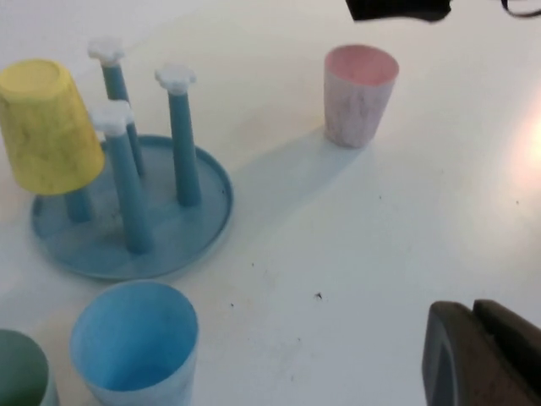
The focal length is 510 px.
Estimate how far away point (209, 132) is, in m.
0.55
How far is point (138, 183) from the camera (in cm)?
39.7
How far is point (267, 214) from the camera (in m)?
0.48
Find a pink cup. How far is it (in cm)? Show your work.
Pixel: (361, 94)
Endpoints: (361, 45), (361, 147)
Apparent size = 147 - 45 = 102 px
Physical size ~ 10.5 cm
Depth = focal length * physical size / apparent size = 510 * 10.5 / 102 = 52.5 cm
